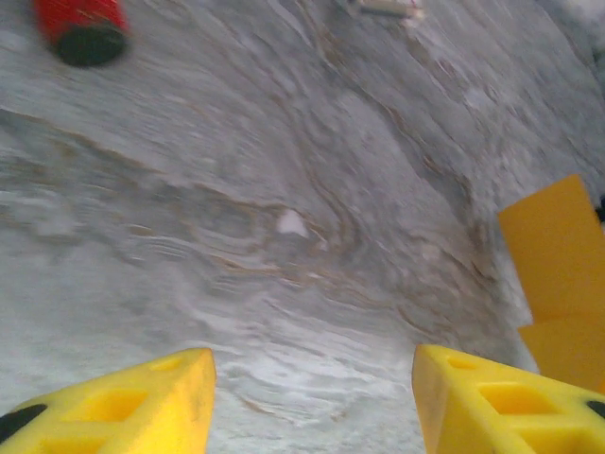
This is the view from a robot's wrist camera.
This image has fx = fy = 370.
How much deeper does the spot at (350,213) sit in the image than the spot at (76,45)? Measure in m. 0.097 m
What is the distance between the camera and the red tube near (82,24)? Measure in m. 0.177 m
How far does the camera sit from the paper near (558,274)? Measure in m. 0.289 m
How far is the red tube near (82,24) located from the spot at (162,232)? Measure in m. 0.108 m
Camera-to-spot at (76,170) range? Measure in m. 0.190 m
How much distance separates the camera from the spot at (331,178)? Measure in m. 0.276 m
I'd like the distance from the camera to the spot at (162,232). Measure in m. 0.205 m
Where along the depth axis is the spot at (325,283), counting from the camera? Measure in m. 0.253 m
